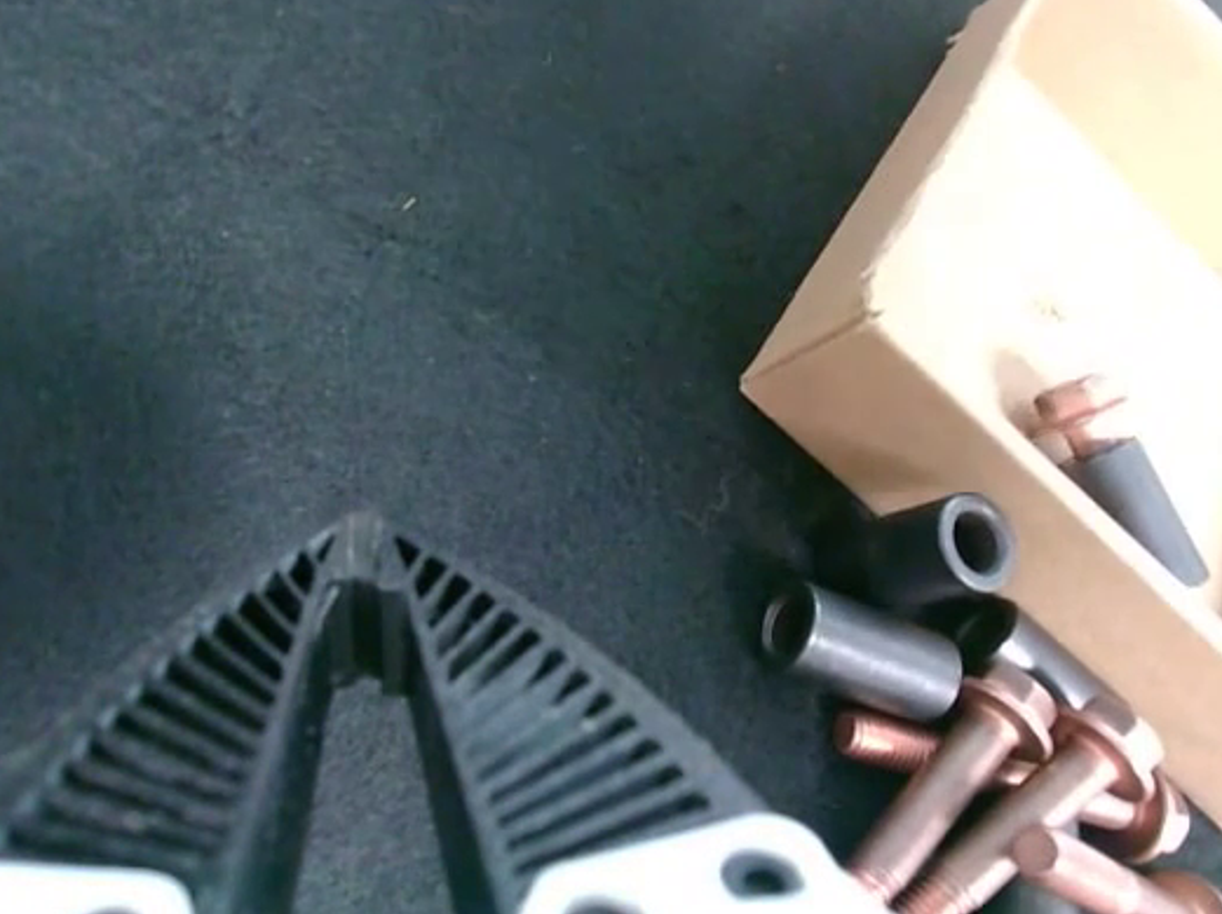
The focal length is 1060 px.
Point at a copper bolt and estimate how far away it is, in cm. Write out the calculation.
Location: (1082, 411)
Edge pixels: (1071, 383), (1093, 450)
Apparent span = √((1093 - 1071)² + (450 - 383)²) = 71 px
Physical span ≈ 1.6 cm
Depth = focal length × physical span / apparent span = 1060 × 1.6 / 71 = 23.9 cm
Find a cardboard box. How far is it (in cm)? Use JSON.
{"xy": [1044, 235], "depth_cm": 28.4}
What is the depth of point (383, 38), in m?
0.225
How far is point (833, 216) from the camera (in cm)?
25.0
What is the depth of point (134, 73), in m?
0.198
